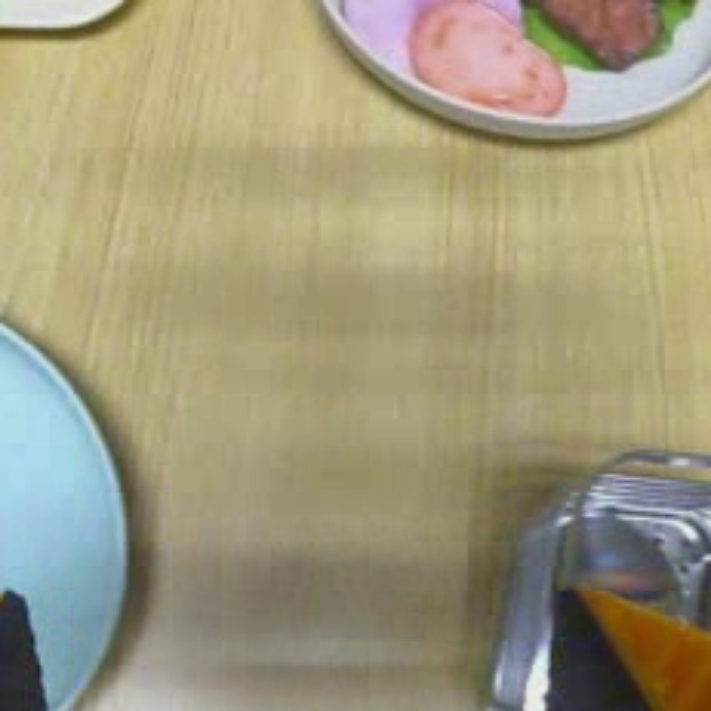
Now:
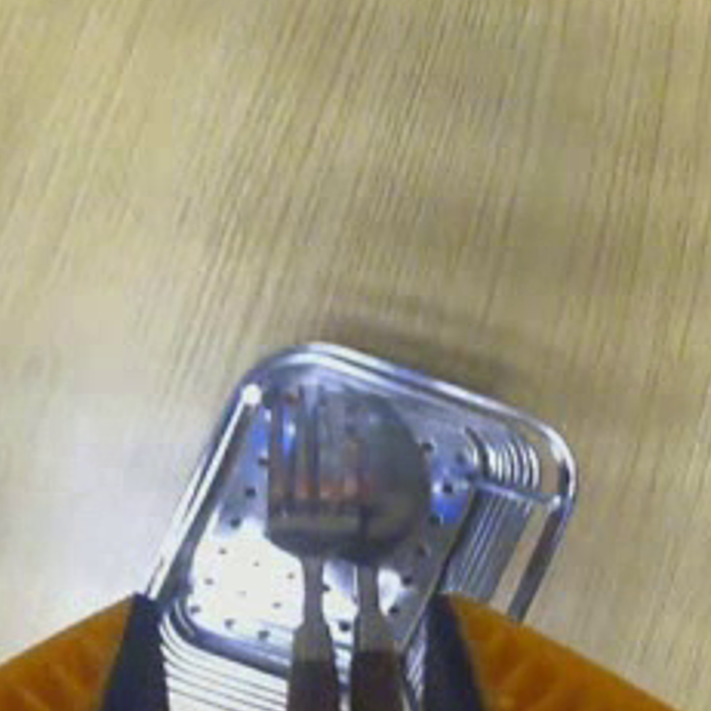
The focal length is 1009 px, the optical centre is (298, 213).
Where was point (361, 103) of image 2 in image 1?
[523, 287]
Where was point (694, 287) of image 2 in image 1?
out of view
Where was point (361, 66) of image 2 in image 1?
[514, 257]
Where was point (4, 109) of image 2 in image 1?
[217, 343]
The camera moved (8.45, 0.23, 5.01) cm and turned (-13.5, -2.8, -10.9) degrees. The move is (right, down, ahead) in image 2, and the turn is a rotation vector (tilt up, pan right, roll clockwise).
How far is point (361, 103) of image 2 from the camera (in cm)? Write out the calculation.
Match in image 1: (523, 287)
Lens distortion: too large to triangulate
Depth ~ 32.0 cm
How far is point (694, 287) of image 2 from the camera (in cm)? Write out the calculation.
Match in image 1: out of view, so can't triangulate
Depth ~ 29.9 cm
